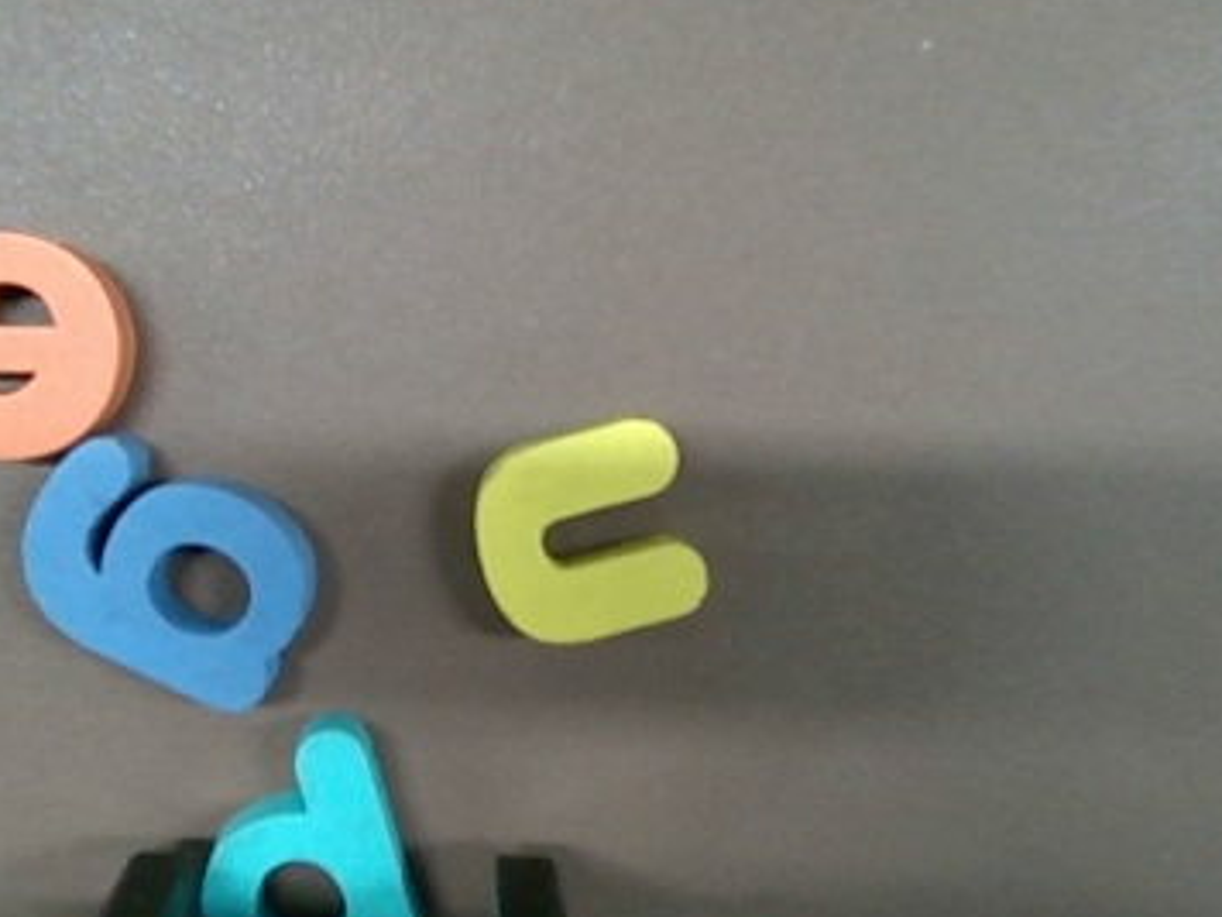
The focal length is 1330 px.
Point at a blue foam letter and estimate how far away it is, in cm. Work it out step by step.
Pixel: (173, 575)
Endpoints: (31, 505), (304, 634)
Span in pixels = √((304 − 31)² + (634 − 505)²) = 302 px
Actual span ≈ 3.4 cm
Distance = focal length × actual span / span in pixels = 1330 × 3.4 / 302 = 15.0 cm
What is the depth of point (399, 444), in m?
0.157
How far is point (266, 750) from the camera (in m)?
0.161
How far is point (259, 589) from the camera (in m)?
0.150
